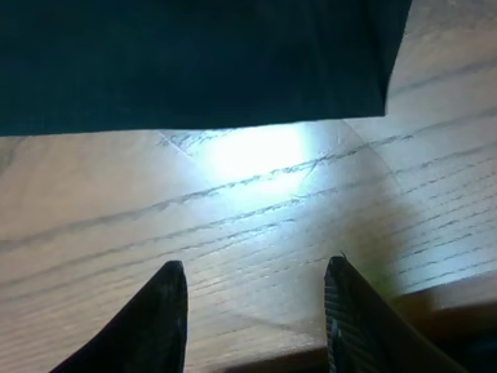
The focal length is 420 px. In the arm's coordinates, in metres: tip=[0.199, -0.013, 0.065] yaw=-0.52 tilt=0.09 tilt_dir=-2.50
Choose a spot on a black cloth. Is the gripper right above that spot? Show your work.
Black cloth: at (45, 20)
Going straight down, the gripper lands at: (261, 128)
Offset right in the picture ≈ -0.076 m
Offset up in the picture ≈ 0.042 m
Picture right, in the arm's axes = (cos(yaw), sin(yaw)) = (cos(-0.52), sin(-0.52)) = (0.868, -0.497)
Picture up, in the arm's axes = (-sin(yaw), cos(yaw)) = (0.497, 0.868)
Move = offset right * picture right + offset up * picture up = -0.076 * (0.868, -0.497) + 0.042 * (0.497, 0.868) = (-0.045, 0.074) m
New position = tip + move = (0.199, -0.013) + (-0.045, 0.074) = (0.154, 0.061) m
Distance to move = sqrt((-0.045)^2 + 0.074^2) = 0.087 m
Lined up (within 0.02 m)? 0.087 >= 0.02, so no
